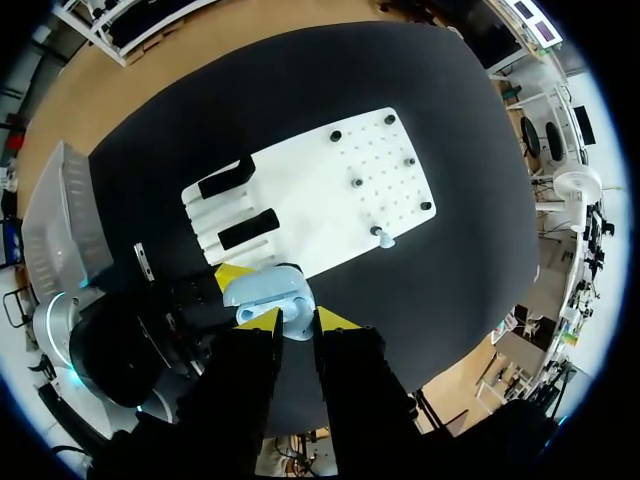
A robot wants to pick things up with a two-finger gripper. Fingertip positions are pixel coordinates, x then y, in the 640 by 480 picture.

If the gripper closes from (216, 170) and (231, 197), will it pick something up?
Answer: Yes

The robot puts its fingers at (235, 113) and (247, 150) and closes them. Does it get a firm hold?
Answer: No

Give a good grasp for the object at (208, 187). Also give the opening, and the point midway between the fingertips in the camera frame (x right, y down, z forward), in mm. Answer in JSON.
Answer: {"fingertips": [[223, 163], [237, 197]], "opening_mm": 43, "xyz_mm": [-85, -59, 220]}

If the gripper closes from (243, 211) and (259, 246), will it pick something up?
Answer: Yes

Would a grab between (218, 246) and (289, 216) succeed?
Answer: Yes

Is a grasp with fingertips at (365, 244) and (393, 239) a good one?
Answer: Yes

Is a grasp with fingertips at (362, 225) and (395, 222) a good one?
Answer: No

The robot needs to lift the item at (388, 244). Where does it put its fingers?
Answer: [[364, 239], [392, 231]]

